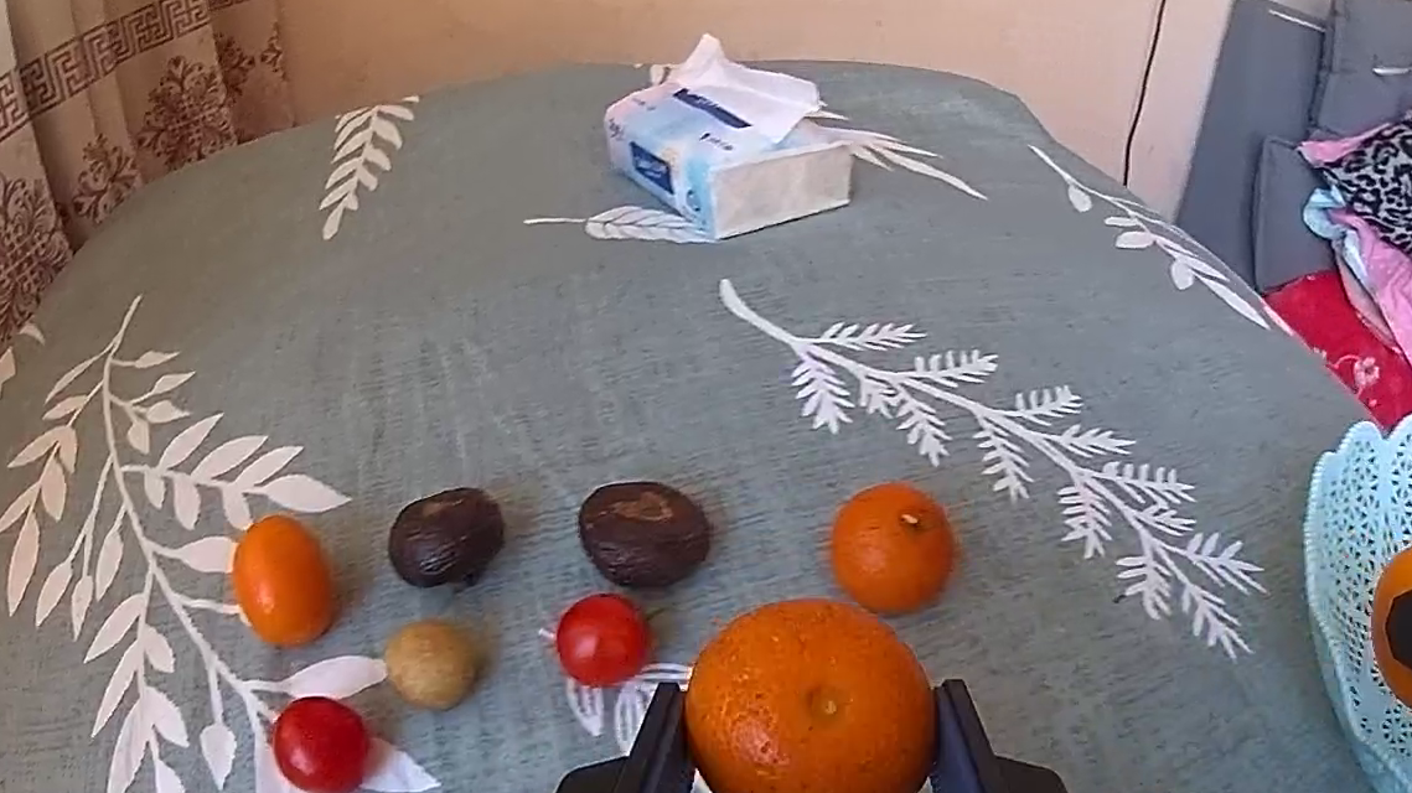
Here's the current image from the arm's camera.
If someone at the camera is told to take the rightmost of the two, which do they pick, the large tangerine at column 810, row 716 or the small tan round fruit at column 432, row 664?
The large tangerine.
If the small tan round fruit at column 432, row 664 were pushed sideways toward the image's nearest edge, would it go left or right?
Left.
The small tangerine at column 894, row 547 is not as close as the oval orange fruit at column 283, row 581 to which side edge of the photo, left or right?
Left.
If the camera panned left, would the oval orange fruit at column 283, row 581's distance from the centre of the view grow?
No.
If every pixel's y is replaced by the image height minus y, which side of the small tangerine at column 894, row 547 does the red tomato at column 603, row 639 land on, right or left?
Left.
